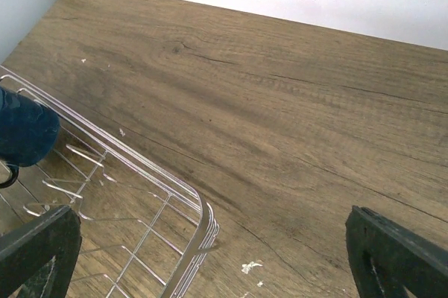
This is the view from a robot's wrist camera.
Q: what's the forward distance to the mug at (14, 130) from the fingertips along the approach axis
Roughly is fine.
A: 241 mm along the approach axis.
Q: which direction should the robot hand go, and how much, to face the dish rack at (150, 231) straight on
Roughly is fine.
A: Approximately 67 mm to the left and 176 mm down.
Q: teleop check: sideways distance from claw to the mug at (14, 130)? Roughly is fine.
A: Something like 244 mm to the left.
Q: How far is the dish rack in front of your fingers, counting only the gripper's forward direction? Roughly is fine.
A: About 165 mm along the axis.
